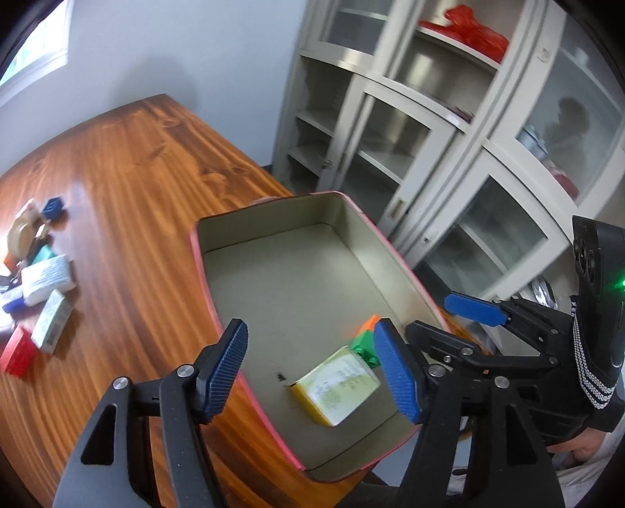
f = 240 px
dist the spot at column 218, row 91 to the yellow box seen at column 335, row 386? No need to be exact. Roughly 1.04m.
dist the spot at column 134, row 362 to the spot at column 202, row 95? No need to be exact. Roughly 0.96m.
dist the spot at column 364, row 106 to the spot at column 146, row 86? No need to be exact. Roughly 0.81m.
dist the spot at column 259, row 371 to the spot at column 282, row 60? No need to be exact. Roughly 1.17m.
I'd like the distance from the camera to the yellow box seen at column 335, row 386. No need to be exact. 0.16m, roughly.
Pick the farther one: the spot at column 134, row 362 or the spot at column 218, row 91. the spot at column 218, row 91
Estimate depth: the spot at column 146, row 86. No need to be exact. Depth: 0.51m.
